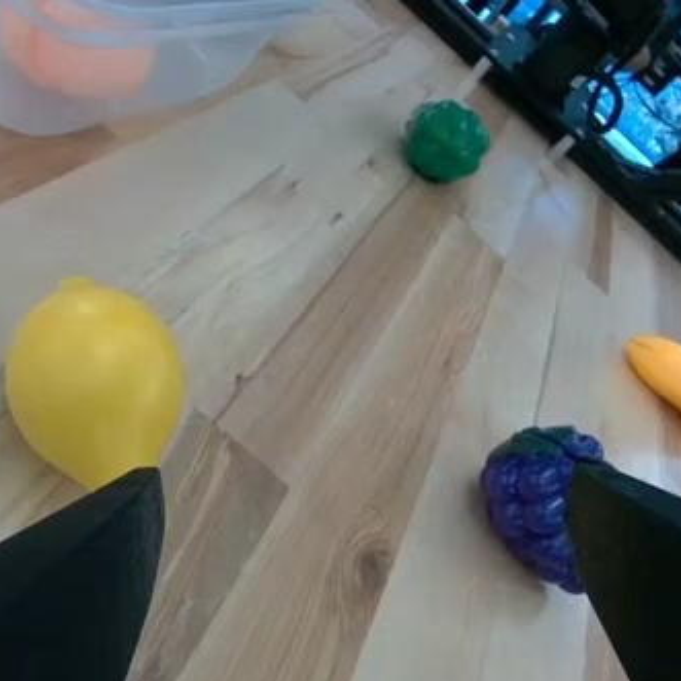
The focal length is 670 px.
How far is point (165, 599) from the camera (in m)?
0.17
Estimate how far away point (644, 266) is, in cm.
58.3
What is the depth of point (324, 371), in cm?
26.0
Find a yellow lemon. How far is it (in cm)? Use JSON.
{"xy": [93, 367], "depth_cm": 15.3}
